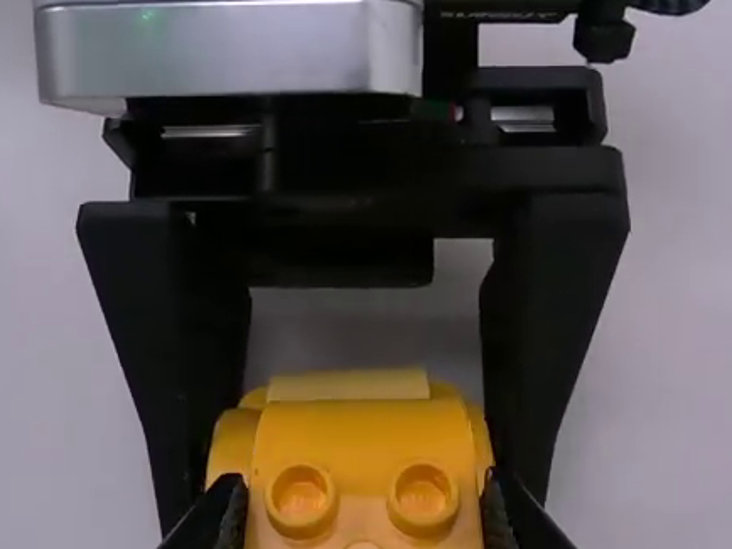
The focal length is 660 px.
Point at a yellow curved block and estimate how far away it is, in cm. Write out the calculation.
Pixel: (361, 531)
Edges: (246, 519), (482, 515)
Apparent span = sqrt((482 - 246)^2 + (519 - 515)^2) = 236 px
Real span ≈ 3.2 cm
Distance = focal length * real span / apparent span = 660 * 3.2 / 236 = 8.9 cm
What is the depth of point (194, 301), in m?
0.135
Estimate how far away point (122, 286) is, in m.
0.126
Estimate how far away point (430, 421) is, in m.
0.099
